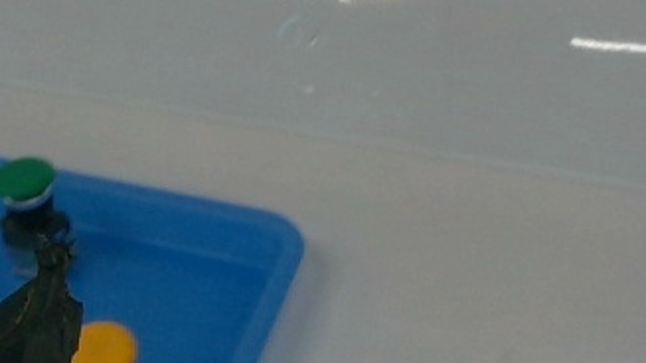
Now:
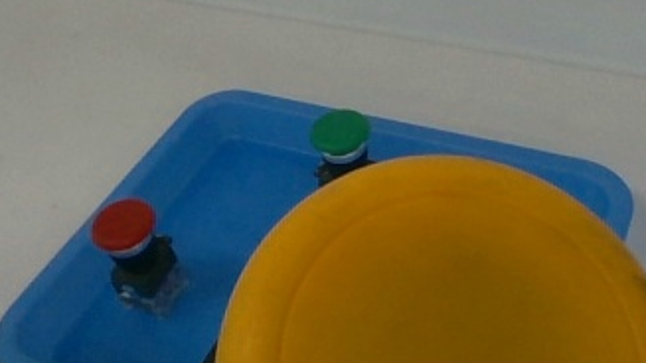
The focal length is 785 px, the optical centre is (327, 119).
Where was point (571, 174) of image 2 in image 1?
[256, 221]
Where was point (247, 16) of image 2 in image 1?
out of view
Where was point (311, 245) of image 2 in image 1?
moved
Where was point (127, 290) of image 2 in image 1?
out of view
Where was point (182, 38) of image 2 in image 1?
out of view
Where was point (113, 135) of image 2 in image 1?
out of view
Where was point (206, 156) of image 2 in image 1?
out of view
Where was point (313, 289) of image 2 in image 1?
out of view
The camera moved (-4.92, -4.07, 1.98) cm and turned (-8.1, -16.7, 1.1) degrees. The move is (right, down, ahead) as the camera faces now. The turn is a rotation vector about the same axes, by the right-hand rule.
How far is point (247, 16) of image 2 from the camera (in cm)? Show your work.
Same point in image 1: out of view, so can't triangulate
Depth by eye ≈ 75.3 cm
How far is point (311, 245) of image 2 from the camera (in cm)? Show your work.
Same point in image 1: it moved, so can't triangulate
Depth by eye ≈ 6.8 cm
